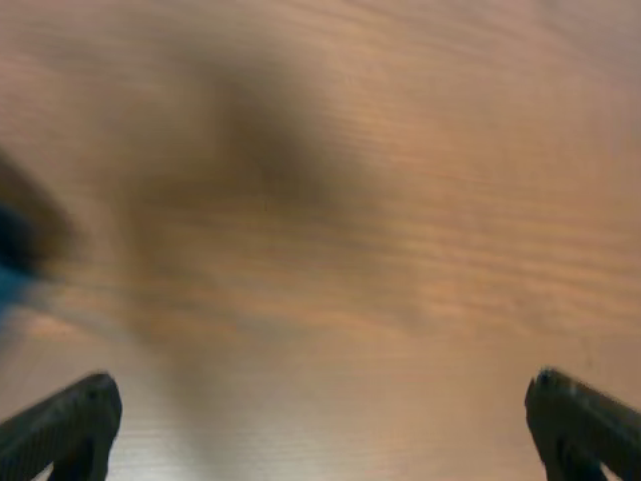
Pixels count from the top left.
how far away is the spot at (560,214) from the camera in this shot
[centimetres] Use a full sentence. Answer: The spot at (560,214) appears at a camera distance of 29 centimetres.
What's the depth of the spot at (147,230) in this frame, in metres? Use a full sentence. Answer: Seen from the camera, the spot at (147,230) lies at a depth of 0.23 metres.
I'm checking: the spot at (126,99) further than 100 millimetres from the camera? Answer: yes
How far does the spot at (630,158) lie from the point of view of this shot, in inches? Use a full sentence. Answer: The spot at (630,158) lies at roughly 13 inches from the camera.
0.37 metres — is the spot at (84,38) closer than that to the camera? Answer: yes
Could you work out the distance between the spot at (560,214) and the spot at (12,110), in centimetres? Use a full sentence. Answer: The Euclidean distance from the spot at (560,214) to the spot at (12,110) measures 33 centimetres.
